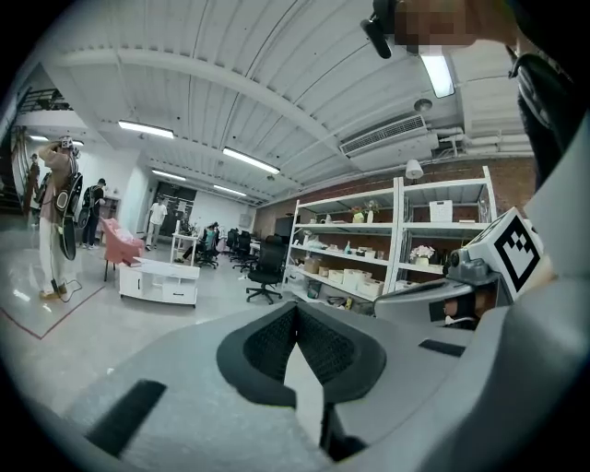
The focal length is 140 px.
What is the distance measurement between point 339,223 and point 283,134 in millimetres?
1860

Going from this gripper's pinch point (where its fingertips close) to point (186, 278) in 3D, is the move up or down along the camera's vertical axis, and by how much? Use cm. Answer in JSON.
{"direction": "down", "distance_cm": 50.2}

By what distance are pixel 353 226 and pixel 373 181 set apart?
3.912 feet

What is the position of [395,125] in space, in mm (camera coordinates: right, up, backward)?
(1264, 1363, -1255)

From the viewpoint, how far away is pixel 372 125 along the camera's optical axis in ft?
5.228

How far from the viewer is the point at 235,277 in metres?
3.212

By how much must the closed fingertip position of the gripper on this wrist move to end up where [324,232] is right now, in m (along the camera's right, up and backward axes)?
(0.635, 0.084, -2.852)

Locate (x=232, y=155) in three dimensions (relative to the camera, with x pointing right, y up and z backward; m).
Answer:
(-1.195, 1.516, -2.339)

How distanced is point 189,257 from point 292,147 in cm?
376.2

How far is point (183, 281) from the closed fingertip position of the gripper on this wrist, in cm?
194.6

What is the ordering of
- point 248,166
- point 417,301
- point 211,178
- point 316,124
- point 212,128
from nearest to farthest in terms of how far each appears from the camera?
point 417,301 < point 316,124 < point 212,128 < point 248,166 < point 211,178

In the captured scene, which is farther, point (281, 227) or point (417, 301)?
point (281, 227)

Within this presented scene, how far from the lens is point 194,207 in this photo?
455.8 cm

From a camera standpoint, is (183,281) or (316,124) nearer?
(183,281)

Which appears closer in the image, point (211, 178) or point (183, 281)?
point (183, 281)

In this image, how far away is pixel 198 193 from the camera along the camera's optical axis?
4637 mm

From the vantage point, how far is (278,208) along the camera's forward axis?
16.593 ft

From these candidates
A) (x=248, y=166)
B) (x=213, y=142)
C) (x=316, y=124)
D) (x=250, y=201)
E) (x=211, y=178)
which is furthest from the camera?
(x=250, y=201)

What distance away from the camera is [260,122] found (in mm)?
1934

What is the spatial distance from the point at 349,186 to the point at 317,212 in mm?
918

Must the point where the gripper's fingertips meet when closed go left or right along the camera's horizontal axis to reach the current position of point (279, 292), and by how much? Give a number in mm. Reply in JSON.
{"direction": "left", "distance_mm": 323}

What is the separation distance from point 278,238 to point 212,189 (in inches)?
156.47

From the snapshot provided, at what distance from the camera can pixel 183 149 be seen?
9.069 ft

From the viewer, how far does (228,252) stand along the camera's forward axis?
6.223 meters

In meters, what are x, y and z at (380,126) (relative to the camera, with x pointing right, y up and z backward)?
(1.234, 1.561, -1.537)

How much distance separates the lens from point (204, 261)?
11.530 feet

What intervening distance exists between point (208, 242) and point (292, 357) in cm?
332.0
